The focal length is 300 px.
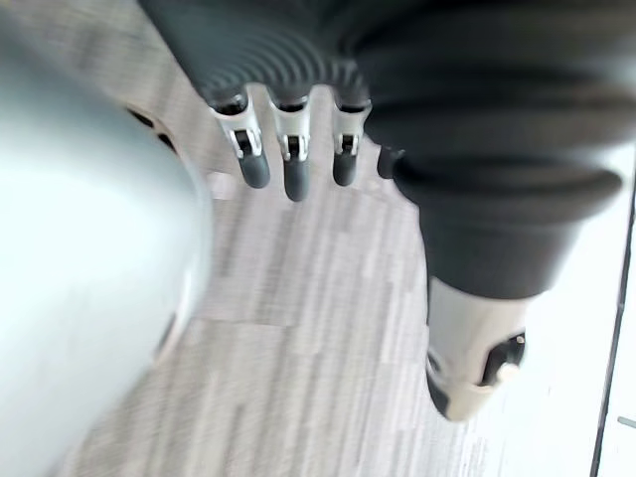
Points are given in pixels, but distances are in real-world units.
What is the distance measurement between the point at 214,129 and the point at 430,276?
0.62m

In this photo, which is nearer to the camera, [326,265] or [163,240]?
[163,240]

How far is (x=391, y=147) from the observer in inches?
2.57

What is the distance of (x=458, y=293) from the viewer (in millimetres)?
69

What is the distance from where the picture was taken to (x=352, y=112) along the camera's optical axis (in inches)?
5.58

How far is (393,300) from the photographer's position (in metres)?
0.90

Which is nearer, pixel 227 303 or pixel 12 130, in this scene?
pixel 12 130

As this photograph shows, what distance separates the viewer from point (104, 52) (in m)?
0.49

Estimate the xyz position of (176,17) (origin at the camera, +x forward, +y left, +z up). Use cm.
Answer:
(6.3, 3.1, 4.8)

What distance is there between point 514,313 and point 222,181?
2.029 ft

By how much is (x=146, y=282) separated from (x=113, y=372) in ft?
0.14

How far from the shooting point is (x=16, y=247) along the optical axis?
0.08 meters

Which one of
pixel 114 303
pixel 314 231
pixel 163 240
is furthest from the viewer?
pixel 314 231

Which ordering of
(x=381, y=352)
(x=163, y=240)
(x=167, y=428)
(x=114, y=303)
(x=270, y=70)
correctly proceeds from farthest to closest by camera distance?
1. (x=381, y=352)
2. (x=167, y=428)
3. (x=163, y=240)
4. (x=114, y=303)
5. (x=270, y=70)

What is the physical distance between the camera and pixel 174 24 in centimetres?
6.4

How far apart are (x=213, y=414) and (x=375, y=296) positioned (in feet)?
1.62

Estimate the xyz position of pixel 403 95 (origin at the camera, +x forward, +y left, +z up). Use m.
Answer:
(0.058, -0.015, 0.029)

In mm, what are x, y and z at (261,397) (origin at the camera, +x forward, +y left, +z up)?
(688, 148, -344)

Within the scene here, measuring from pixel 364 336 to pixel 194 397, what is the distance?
1.479 ft

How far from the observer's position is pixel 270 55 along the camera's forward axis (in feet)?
0.23

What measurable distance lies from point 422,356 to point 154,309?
3.258 feet

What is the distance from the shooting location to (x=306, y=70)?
0.07m

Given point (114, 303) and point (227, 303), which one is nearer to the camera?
point (114, 303)
